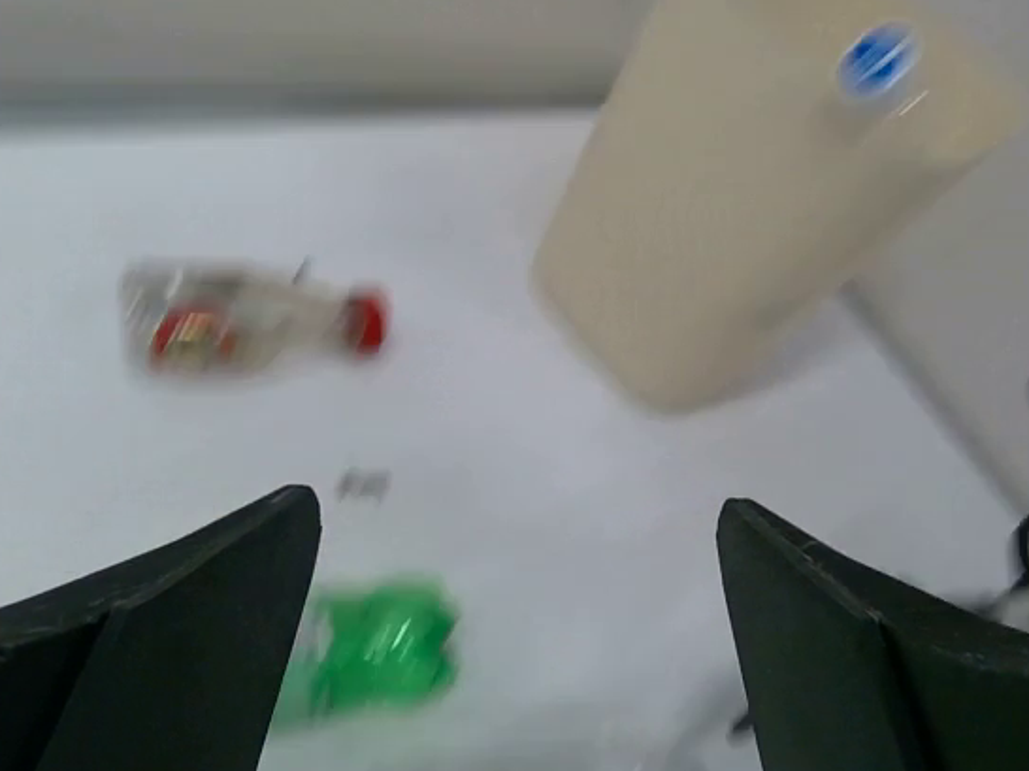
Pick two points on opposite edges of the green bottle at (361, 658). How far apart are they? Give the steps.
Actual size ≈ 5.8 cm
Opposite edges: (348, 589), (371, 709)
Size in pixels = √((371 - 348)² + (709 - 589)²) = 122 px
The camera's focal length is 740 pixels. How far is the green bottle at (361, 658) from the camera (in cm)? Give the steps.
Depth = focal length · actual size / size in pixels = 740 · 5.8 / 122 = 35.2 cm
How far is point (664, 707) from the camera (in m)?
0.443
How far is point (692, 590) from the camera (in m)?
0.497
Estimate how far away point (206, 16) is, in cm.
52.4
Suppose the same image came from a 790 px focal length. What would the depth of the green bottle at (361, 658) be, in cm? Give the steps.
Depth = focal length · actual size / size in pixels = 790 · 5.8 / 122 = 37.6 cm
